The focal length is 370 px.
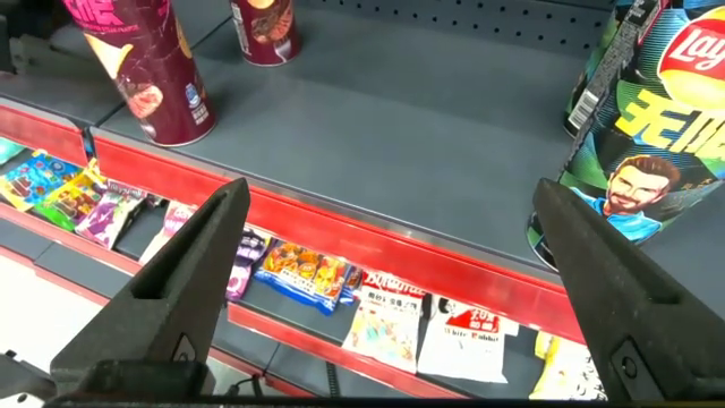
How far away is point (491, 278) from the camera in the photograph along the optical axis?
26.2 cm

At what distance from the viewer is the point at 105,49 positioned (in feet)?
0.834

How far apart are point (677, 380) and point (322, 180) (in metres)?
0.262

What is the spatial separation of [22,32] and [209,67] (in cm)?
22.2

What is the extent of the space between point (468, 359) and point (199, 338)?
0.595 metres

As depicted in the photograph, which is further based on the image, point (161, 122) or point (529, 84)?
point (529, 84)

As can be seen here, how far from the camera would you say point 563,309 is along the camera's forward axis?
0.841 ft

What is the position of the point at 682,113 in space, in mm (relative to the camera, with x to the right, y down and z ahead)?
(137, -40, 160)

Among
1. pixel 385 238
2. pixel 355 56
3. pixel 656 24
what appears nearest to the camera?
pixel 656 24

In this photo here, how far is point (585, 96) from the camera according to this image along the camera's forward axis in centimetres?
31.8

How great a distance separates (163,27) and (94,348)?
0.869 feet

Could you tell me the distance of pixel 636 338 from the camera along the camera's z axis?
0.080 metres

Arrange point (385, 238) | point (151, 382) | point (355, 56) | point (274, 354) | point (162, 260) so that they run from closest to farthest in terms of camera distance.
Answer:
point (151, 382) < point (162, 260) < point (385, 238) < point (355, 56) < point (274, 354)

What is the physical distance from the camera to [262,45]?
0.395 meters

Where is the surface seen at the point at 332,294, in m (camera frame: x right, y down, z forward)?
(-0.053, 0.154, 0.661)

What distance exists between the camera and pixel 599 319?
9.3 centimetres

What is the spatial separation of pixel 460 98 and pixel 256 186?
8.64 inches

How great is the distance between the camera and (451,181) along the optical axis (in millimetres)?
307

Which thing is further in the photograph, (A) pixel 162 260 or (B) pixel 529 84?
(B) pixel 529 84

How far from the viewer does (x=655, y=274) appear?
85mm

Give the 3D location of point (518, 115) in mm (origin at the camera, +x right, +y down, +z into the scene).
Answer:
(150, -89, 360)

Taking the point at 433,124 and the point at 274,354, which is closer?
the point at 433,124
